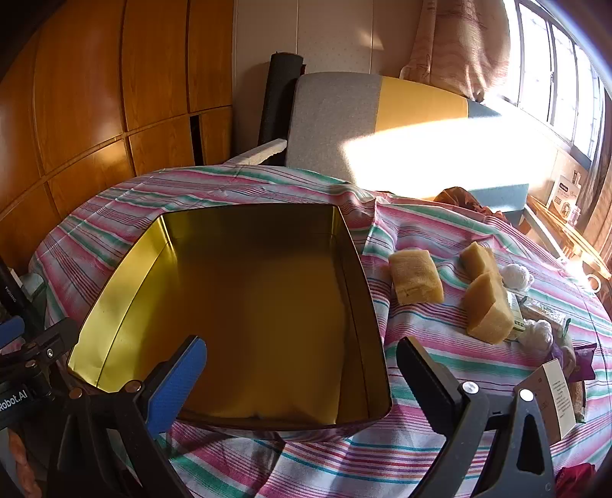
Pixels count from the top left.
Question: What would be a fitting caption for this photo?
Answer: Robot grippers over a cloth-covered table

Question: What's the depth of the point at (x=172, y=336) in this frame (cm)?
Answer: Approx. 21.7 centimetres.

Question: Which is nearest the camera out of the striped cloth at (x=440, y=345) and the point at (x=345, y=266)?
Answer: The striped cloth at (x=440, y=345).

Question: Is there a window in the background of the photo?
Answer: Yes, at the upper right.

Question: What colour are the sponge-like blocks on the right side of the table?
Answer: They are a yellowish tan.

